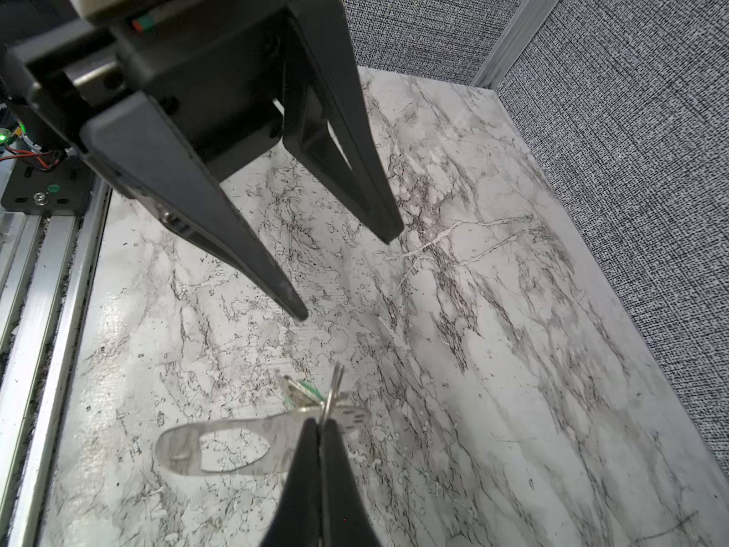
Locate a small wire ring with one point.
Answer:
(336, 379)

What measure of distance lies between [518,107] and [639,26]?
8.06 inches

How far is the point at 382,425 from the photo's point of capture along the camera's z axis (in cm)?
31.2

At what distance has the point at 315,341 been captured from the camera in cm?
32.3

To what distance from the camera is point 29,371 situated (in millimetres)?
220

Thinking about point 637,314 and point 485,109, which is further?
point 485,109

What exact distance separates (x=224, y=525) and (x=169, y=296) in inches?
7.55

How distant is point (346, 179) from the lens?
0.135 metres

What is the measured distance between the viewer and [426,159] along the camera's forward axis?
1.737 ft

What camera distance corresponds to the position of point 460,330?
398mm

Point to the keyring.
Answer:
[182,450]

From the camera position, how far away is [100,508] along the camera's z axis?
0.207 meters

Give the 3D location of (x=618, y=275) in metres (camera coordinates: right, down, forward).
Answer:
(0.413, 0.001, 0.571)

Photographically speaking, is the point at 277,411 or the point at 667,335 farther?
the point at 667,335

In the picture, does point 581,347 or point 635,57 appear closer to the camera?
point 581,347

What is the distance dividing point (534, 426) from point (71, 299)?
49.4 centimetres

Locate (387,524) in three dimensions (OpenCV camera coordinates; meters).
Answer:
(0.018, 0.203, 0.278)

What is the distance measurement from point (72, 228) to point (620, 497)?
63.6 cm

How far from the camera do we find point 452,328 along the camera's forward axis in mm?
395

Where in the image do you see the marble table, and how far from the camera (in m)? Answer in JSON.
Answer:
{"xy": [490, 331], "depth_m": 0.415}

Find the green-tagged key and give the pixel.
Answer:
[301, 390]
